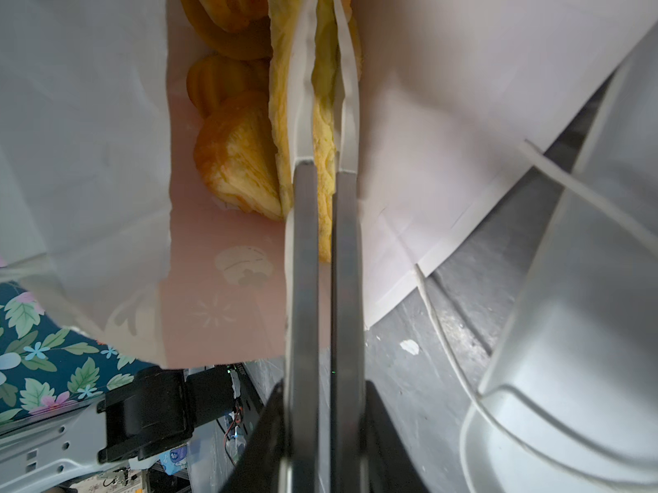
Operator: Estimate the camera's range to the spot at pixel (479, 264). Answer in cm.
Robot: The camera is 13.9 cm from the spot at pixel (479, 264).
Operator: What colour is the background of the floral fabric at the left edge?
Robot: The background of the floral fabric is dark teal blue.
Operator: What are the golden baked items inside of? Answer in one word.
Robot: Bag
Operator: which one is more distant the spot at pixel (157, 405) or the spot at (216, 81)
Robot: The spot at pixel (157, 405), I'd say.
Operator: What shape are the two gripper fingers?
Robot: Long and narrow
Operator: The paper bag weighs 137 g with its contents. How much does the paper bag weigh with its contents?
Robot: 137 g
